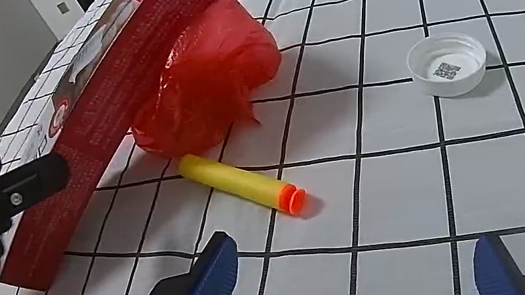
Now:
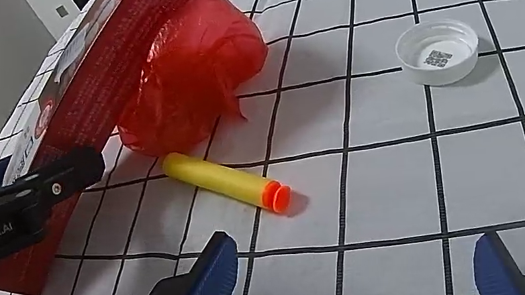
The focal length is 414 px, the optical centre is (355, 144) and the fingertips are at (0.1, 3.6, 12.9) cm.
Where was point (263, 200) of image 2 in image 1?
[278, 203]
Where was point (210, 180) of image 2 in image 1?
[226, 181]
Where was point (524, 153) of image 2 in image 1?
out of view
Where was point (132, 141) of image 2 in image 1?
[148, 142]
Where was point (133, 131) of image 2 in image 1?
[150, 133]
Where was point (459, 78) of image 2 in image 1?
[467, 90]
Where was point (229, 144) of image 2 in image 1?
[243, 147]
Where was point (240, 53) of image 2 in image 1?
[257, 61]
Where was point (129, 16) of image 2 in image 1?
[147, 20]
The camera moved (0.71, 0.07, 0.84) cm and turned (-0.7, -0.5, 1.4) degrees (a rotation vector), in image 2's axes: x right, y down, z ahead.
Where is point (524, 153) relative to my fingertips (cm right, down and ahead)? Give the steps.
In image 1: out of view, so can't triangulate
Depth by eye ≈ 15.3 cm
Right of the camera ≈ 6.7 cm
Down from the camera ≈ 0.3 cm
From the fingertips = (right, down, depth) - fingertips = (6.7, 0.3, 15.3) - (0.1, 3.6, 12.9) = (6.6, -3.3, 2.4) cm
Is that point where the fingertips would close? no
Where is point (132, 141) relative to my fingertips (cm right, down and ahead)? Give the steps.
In image 1: (148, 142)
Lens distortion: too large to triangulate
Depth by eye ≈ 19.4 cm
Right of the camera ≈ -11.7 cm
Down from the camera ≈ -0.2 cm
From the fingertips = (right, down, depth) - fingertips = (-11.7, -0.2, 19.4) - (0.1, 3.6, 12.9) = (-11.8, -3.8, 6.5) cm
Is that point where the fingertips would close? no
